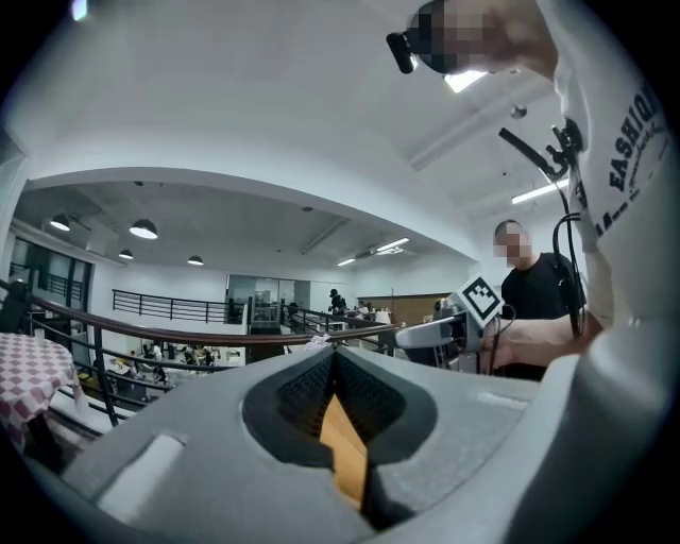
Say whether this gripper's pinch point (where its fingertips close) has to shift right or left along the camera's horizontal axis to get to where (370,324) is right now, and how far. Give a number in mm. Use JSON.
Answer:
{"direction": "right", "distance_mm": 398}

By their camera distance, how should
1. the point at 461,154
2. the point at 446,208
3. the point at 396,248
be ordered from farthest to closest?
the point at 396,248, the point at 446,208, the point at 461,154

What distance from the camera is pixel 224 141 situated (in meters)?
1.014

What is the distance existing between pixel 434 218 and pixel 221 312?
7.032 m

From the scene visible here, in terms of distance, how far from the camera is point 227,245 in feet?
16.726

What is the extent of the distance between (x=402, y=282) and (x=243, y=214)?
18.061 ft

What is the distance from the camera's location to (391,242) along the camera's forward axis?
15.489ft

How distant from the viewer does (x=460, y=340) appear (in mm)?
182

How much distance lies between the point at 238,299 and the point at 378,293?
534.8 centimetres

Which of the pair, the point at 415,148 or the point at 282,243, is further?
the point at 282,243

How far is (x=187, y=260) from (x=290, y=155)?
17.722 ft

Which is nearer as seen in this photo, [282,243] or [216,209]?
[216,209]

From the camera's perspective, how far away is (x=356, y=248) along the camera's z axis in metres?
6.359

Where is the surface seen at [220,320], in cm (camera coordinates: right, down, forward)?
(-436.0, 190.1, 508.7)

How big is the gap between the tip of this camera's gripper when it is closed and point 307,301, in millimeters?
6442

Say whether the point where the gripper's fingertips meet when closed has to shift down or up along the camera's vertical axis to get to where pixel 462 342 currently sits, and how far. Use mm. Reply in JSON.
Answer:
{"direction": "down", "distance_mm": 50}

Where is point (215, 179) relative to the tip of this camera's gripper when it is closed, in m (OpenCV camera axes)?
(-0.999, -0.790, 0.906)

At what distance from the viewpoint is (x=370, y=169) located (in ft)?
5.997

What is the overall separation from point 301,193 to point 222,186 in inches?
27.45

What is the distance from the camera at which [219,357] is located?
4803mm

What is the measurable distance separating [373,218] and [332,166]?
724 millimetres

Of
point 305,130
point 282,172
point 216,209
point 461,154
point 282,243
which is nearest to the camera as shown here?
point 282,172

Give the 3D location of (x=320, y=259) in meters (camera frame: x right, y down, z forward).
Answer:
(-0.697, -0.404, 6.537)

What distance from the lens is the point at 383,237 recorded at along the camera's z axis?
5.409m

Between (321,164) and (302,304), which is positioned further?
(302,304)

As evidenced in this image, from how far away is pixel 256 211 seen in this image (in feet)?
12.923

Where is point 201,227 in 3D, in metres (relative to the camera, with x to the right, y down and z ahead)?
(-4.541, -1.396, 4.342)
